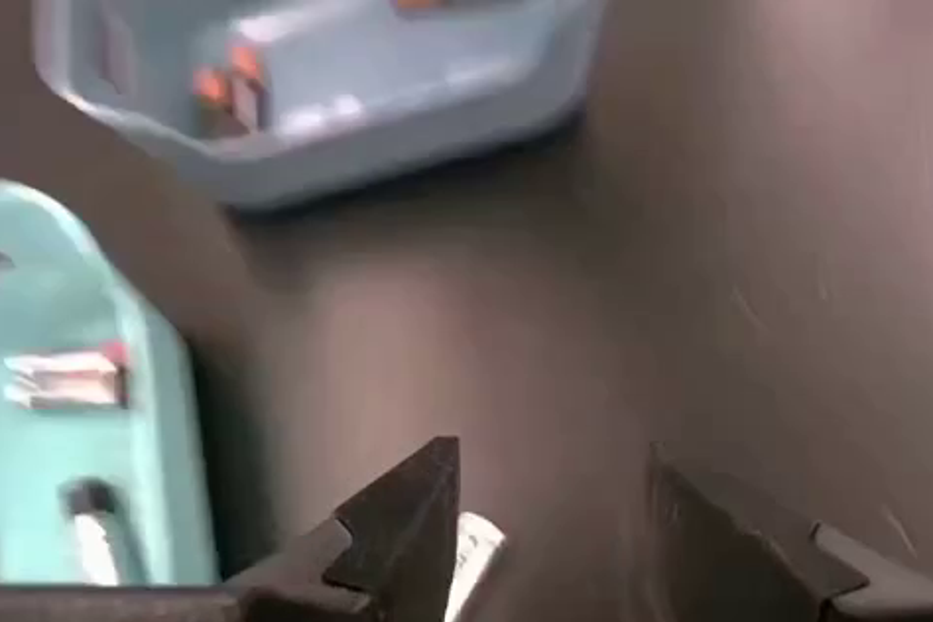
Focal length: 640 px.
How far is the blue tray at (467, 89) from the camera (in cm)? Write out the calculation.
Actual size ≈ 14.2 cm
Opposite edges: (71, 104), (579, 104)
Size in the image = 579 − 71 = 508 px
Depth = focal length × actual size / size in the image = 640 × 14.2 / 508 = 17.9 cm
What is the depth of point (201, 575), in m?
0.158
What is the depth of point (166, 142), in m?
0.169
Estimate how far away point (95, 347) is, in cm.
19.3
